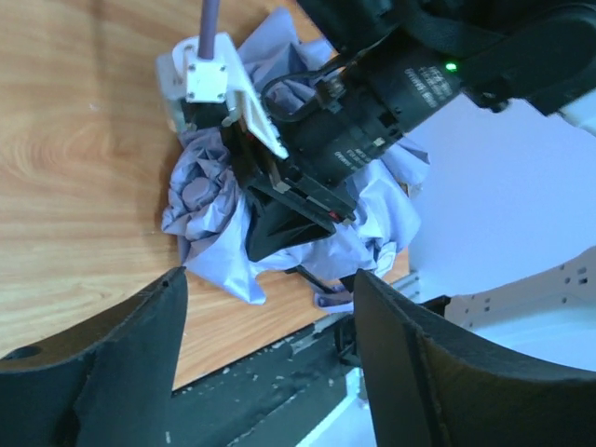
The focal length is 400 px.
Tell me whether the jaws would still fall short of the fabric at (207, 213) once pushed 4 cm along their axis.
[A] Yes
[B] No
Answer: A
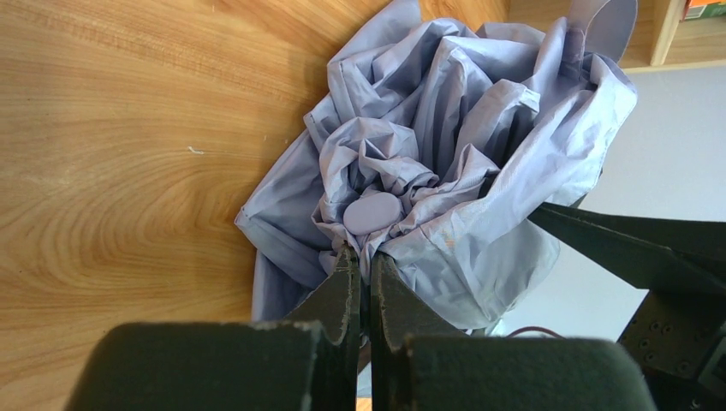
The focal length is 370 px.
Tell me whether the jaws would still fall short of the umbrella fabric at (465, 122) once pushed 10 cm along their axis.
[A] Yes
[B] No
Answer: B
